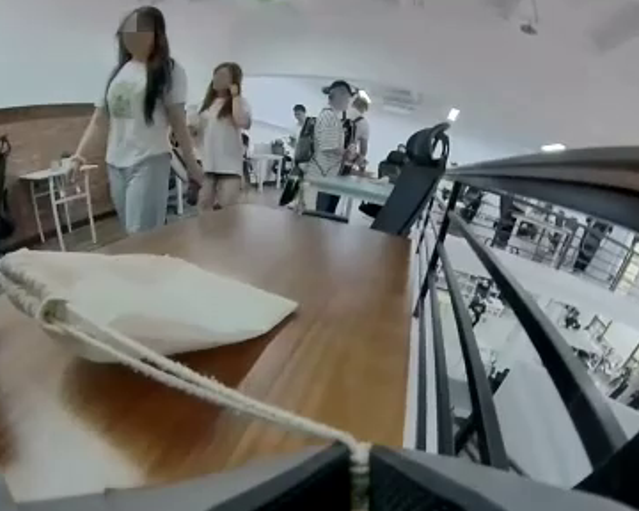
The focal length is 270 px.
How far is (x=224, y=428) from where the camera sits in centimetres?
17.4

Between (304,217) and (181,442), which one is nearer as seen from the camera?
(181,442)

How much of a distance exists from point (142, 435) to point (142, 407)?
0.028m

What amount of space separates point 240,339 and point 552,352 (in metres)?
0.347

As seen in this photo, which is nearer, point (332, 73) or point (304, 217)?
point (304, 217)

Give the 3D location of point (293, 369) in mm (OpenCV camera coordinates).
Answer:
(-27, 109, 243)

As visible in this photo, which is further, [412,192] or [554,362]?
[412,192]

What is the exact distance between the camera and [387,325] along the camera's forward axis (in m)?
0.331

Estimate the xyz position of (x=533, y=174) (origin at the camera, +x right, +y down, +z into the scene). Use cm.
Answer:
(33.5, -14.7, 35.5)

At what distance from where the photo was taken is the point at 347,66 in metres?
3.790

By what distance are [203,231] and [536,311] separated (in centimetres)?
66.4

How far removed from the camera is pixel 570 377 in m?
0.175

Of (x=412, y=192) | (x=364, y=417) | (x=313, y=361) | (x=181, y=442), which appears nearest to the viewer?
(x=181, y=442)

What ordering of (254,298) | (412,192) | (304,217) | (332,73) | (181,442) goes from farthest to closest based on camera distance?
(332,73), (412,192), (304,217), (254,298), (181,442)

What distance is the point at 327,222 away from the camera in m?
0.825

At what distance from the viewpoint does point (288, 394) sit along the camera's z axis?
0.213 m

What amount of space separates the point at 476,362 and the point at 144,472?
21.15 inches

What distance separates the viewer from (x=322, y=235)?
0.691 meters

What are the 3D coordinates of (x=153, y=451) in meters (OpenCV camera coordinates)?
(-0.125, 0.132, 0.147)

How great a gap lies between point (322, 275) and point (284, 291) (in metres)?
0.089

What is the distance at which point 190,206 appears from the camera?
13.107 feet

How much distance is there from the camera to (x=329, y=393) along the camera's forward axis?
0.715 ft

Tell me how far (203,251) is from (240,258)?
80 millimetres
